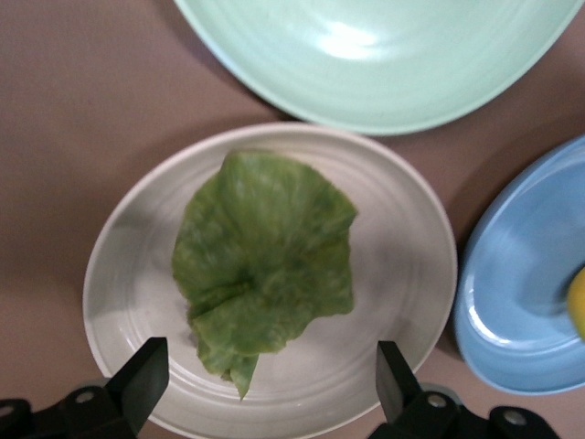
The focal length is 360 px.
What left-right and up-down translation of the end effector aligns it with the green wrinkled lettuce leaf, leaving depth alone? Left: 0.6 centimeters, up: 4.7 centimeters
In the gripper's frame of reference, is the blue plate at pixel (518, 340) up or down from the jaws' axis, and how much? Down: 3.4 centimeters
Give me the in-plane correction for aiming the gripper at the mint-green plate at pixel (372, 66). Right: 4.7 centimeters, up: 13.6 centimeters
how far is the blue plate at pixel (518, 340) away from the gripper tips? 20.4 centimeters
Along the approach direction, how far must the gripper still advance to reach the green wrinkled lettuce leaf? 0.6 centimeters
